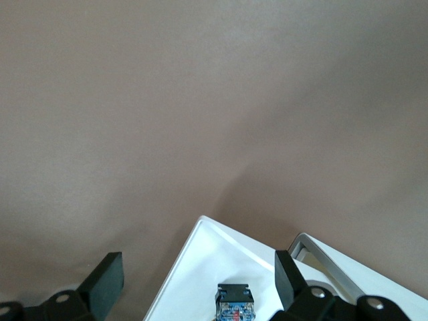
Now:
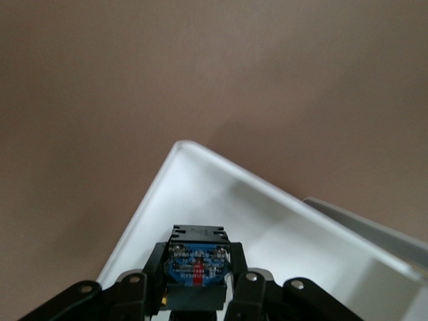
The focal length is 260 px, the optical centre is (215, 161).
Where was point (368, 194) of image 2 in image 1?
[358, 225]
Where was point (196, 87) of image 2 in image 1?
[212, 150]
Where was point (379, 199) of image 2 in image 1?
[367, 229]
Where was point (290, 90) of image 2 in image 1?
[289, 146]
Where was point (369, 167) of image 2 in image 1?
[358, 204]
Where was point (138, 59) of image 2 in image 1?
[166, 131]
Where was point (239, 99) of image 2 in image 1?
[247, 157]
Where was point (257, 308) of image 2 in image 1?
on the gripper
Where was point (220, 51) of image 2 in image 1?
[231, 120]
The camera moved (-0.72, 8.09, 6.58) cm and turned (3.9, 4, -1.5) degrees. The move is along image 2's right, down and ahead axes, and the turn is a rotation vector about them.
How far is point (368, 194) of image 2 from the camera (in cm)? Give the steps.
In image 1: (358, 225)
Lens distortion: small
Without the rotation = (358, 225) rotated by (-3.9, -4, 1.5) degrees = (336, 245)
Parallax in y = 245 - 194 = 51 px
Pixels from centre = 245 - 161 = 84 px
Depth = (focal length * move down - pixels from centre * move ahead) / parallax = (260 * 8.09 - 84 * 6.58) / 51 = (2103.4 - 552.72) / 51 = 1550.68 / 51 = 30.4 cm
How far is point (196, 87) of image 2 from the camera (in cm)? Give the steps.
In image 1: (212, 150)
Lens distortion: small
Without the rotation = (212, 150) rotated by (-3.9, -4, 1.5) degrees = (194, 167)
Parallax in y = 167 - 87 = 80 px
Pixels from centre = 167 - 161 = 6 px
Depth = (focal length * move down - pixels from centre * move ahead) / parallax = (260 * 8.09 - 6 * 6.58) / 80 = (2103.4 - 39.48) / 80 = 2063.92 / 80 = 25.8 cm
